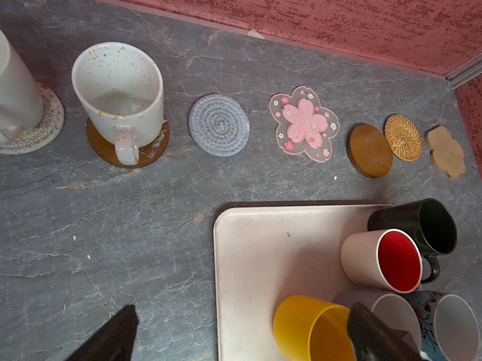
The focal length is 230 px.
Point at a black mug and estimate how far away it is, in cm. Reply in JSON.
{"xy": [436, 229], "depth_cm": 38.4}
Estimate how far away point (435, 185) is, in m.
0.52
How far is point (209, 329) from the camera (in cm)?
31.2
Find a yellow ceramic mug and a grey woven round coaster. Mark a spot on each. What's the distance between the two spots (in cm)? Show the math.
Yellow ceramic mug: at (309, 325), depth: about 26.3 cm
Grey woven round coaster: at (218, 122), depth: about 38.8 cm
Gap in the image plane: about 27.7 cm
Depth gap = 38.8 - 26.3 = 12.5 cm
Total distance = sqrt(gap in the image plane^2 + depth gap^2) = sqrt(27.7^2 + 12.5^2) = 30.4 cm
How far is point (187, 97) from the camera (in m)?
0.39
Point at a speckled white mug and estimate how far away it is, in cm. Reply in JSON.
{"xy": [114, 74], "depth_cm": 29.5}
